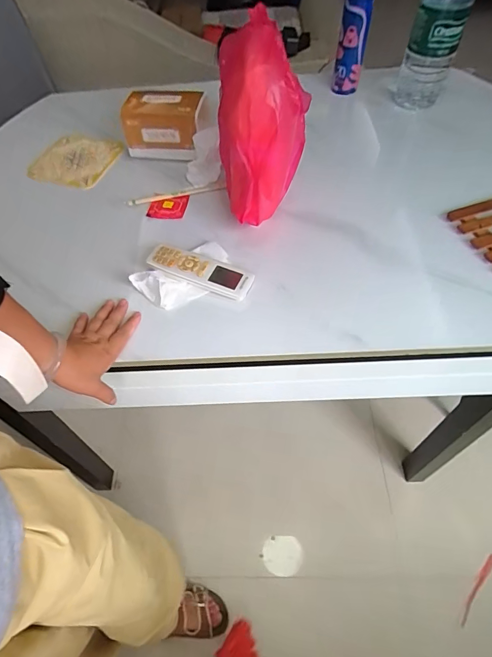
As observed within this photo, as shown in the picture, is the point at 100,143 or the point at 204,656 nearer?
the point at 100,143

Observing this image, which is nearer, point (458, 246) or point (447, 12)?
point (458, 246)

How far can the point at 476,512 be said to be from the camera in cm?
107.6

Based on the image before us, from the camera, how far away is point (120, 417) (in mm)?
1289

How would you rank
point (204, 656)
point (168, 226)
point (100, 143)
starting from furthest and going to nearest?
point (204, 656) → point (100, 143) → point (168, 226)

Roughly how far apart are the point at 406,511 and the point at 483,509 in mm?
193

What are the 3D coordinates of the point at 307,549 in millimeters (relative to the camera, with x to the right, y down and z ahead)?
(183, 665, 1161)

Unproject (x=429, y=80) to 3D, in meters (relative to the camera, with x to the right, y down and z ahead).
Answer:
(0.360, -0.483, 0.857)

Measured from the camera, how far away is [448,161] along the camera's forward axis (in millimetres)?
995

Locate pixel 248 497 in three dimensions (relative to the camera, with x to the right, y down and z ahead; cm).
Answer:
(0.6, 55.5, 126.3)

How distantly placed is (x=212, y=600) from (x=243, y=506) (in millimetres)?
314

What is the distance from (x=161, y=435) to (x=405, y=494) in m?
0.774

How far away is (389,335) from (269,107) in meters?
0.324

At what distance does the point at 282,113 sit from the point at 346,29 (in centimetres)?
46.4

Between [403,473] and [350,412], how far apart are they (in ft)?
0.763

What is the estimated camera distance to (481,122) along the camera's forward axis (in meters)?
0.920

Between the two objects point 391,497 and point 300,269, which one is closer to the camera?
point 300,269

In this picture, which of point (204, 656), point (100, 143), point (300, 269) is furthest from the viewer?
point (204, 656)

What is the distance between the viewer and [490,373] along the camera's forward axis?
25.16 inches

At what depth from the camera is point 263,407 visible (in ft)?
4.416

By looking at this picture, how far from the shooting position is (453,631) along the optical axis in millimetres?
988

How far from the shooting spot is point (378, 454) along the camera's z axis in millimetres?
1237

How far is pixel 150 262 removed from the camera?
23.61 inches
